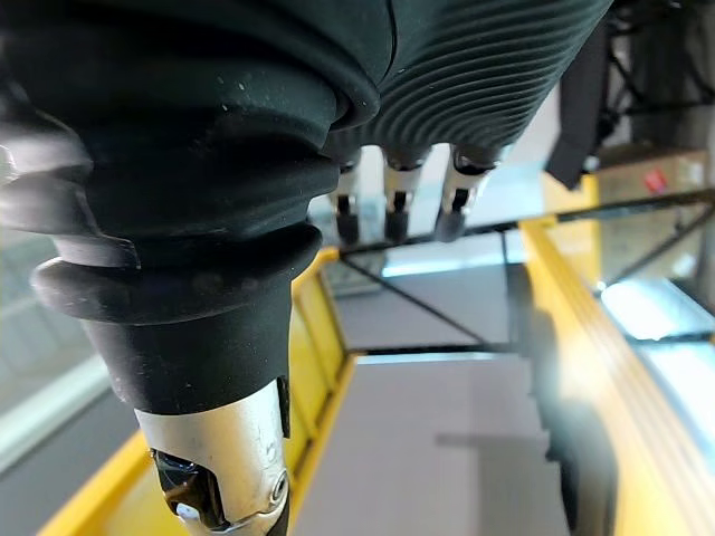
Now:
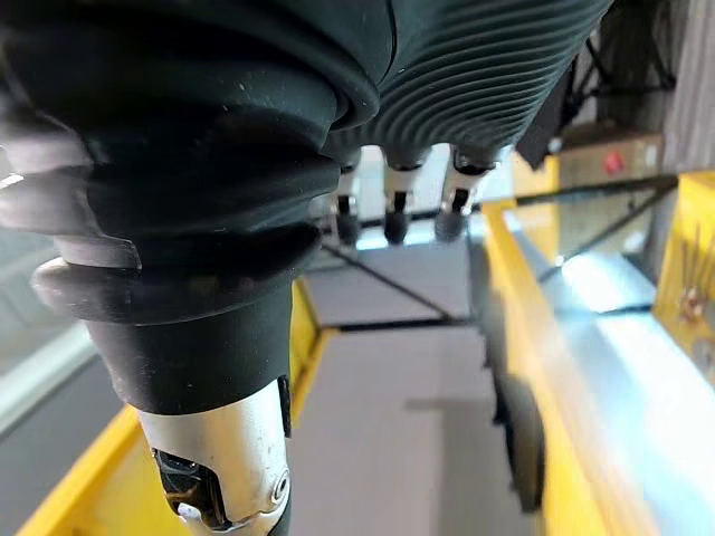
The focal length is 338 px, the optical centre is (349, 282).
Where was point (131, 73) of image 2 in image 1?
on the gripper
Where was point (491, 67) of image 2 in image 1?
on the gripper
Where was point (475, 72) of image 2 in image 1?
on the gripper
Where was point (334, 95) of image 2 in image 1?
on the gripper
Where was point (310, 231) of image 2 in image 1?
on the gripper
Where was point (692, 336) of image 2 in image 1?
out of view
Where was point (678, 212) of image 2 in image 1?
out of view
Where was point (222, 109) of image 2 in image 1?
on the gripper
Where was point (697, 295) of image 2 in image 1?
out of view
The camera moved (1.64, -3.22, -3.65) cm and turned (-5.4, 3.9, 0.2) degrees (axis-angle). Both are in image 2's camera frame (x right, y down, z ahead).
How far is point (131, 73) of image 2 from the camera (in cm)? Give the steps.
Match in image 1: it moves with the camera, so can't triangulate
Estimated depth ≈ 3.9 cm
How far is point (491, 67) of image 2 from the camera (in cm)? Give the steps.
Match in image 1: it moves with the camera, so can't triangulate
Estimated depth ≈ 7.6 cm
